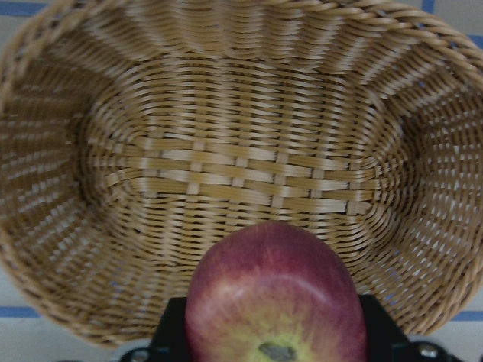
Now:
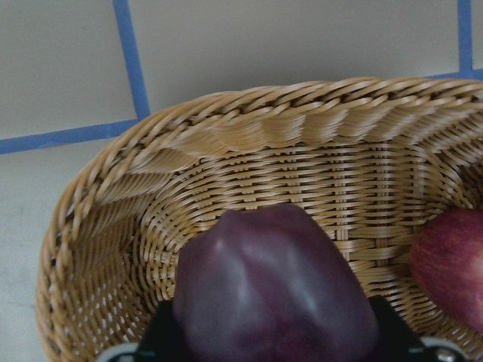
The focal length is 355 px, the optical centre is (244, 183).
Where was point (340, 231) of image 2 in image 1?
[281, 154]
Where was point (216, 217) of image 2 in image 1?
[167, 114]
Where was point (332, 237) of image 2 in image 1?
[273, 158]
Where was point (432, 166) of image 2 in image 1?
[378, 110]
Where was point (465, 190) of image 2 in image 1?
[403, 141]
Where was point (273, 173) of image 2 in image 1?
[228, 83]
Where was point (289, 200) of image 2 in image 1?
[238, 112]
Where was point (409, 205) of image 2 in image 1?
[350, 142]
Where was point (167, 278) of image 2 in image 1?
[107, 166]
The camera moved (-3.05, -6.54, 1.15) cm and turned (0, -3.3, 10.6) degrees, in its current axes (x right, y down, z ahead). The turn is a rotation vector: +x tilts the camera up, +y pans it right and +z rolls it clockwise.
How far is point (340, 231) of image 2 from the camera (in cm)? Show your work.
Match in image 1: (281, 154)
Lens distortion: small
Corrected for the turn = (281, 154) rotated by (0, 3.3, -10.6) degrees = (296, 146)
Disparity in y = 146 - 231 = -85 px
Pixels from centre = 146 - 183 = -37 px
Depth = (focal length * move down - pixels from centre * move ahead) / disparity = (355 * (-6.54) - (-37) * 1.15) / (-85) = (-2321.7 - (-42.55)) / (-85) = -2279.15 / (-85) = 26.8 cm
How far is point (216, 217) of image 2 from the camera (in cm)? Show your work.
Match in image 1: (167, 114)
Lens distortion: small
Corrected for the turn = (167, 114) rotated by (0, 3.3, -10.6) degrees = (177, 128)
Disparity in y = 128 - 217 = -89 px
Pixels from centre = 128 - 183 = -55 px
Depth = (focal length * move down - pixels from centre * move ahead) / disparity = (355 * (-6.54) - (-55) * 1.15) / (-89) = (-2321.7 - (-63.25)) / (-89) = -2258.45 / (-89) = 25.4 cm
